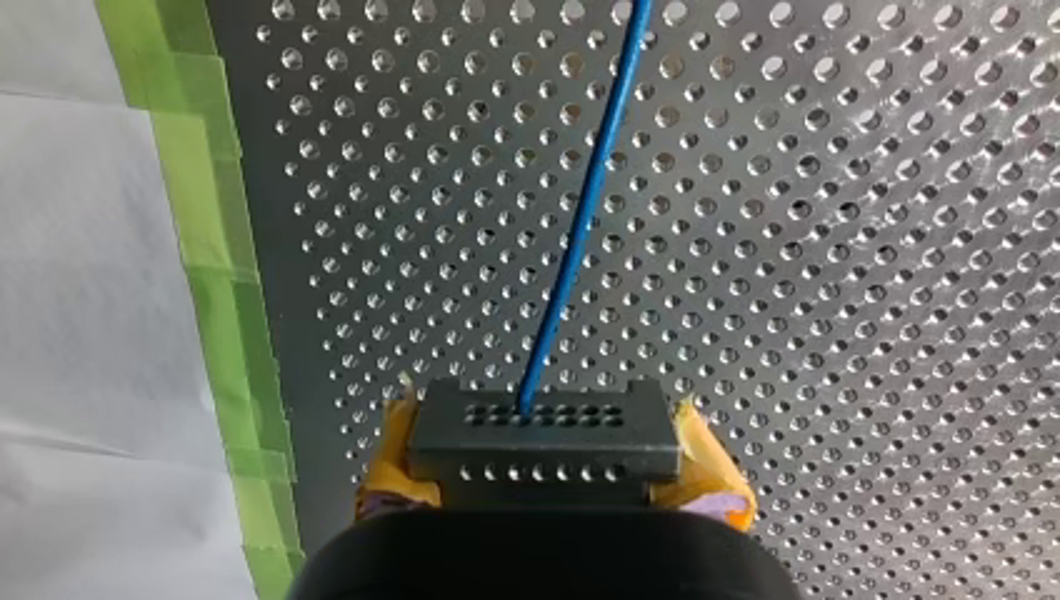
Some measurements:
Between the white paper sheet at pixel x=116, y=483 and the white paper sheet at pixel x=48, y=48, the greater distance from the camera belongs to the white paper sheet at pixel x=116, y=483.
